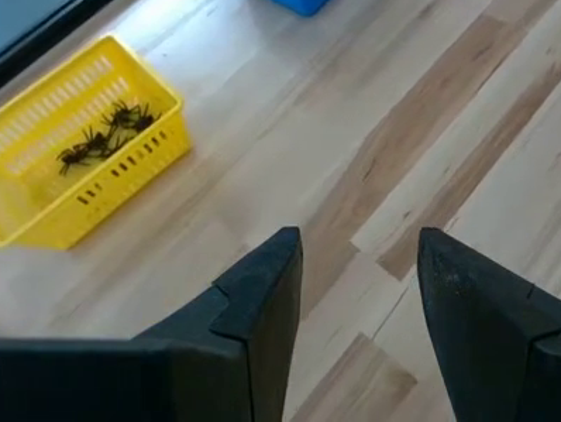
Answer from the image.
Measured at the fingertips, my distance to the yellow basket located at x=66, y=157 is 35.2 centimeters.
